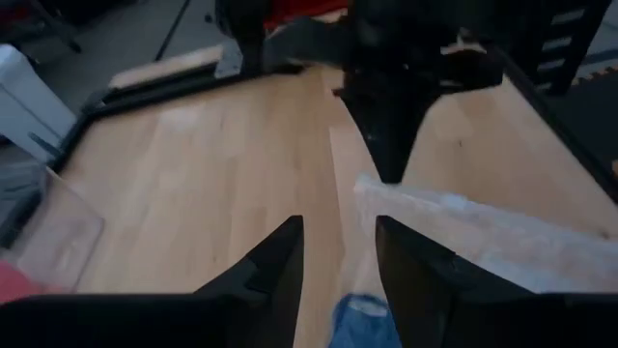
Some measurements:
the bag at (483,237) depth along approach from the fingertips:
154 mm
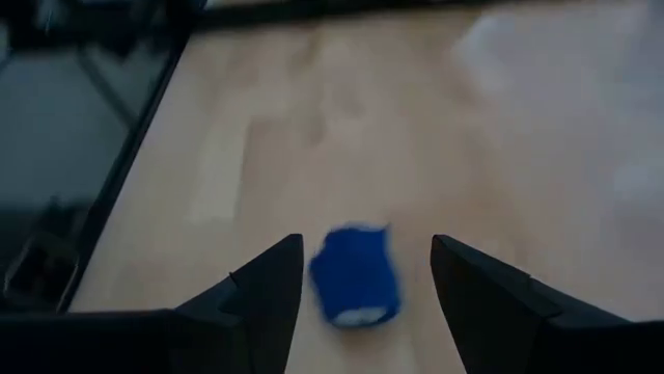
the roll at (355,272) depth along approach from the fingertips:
82 mm
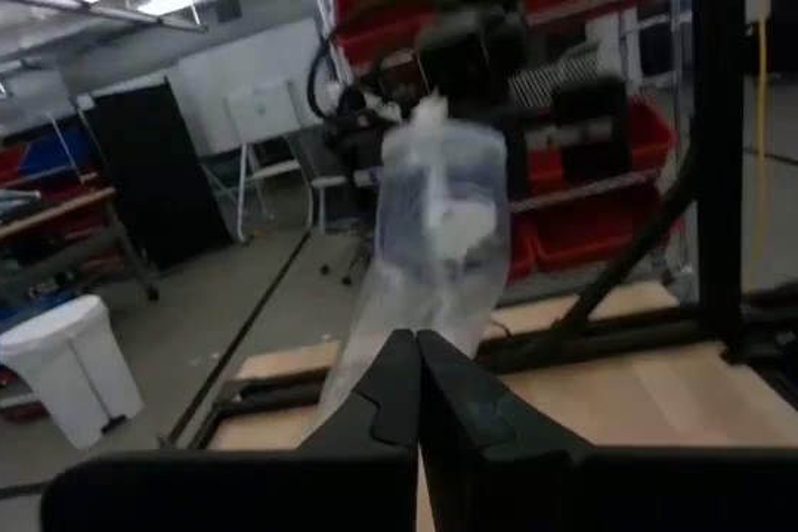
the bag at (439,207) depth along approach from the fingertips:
76 mm
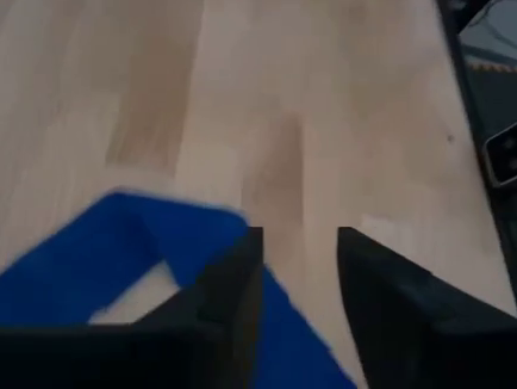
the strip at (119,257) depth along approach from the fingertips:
88 mm
